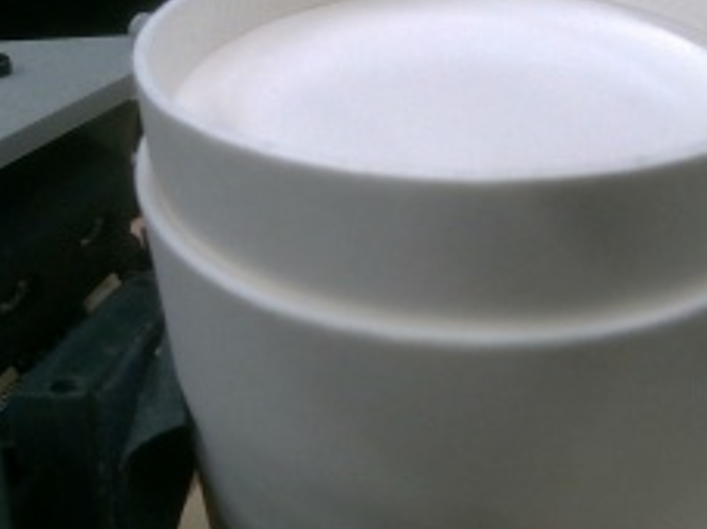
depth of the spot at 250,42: 0.07 m
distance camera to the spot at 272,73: 0.06 m
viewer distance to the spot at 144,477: 0.07 m
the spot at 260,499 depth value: 0.06 m
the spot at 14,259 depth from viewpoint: 0.11 m
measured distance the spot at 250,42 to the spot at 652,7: 0.04 m
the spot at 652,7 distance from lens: 0.07 m
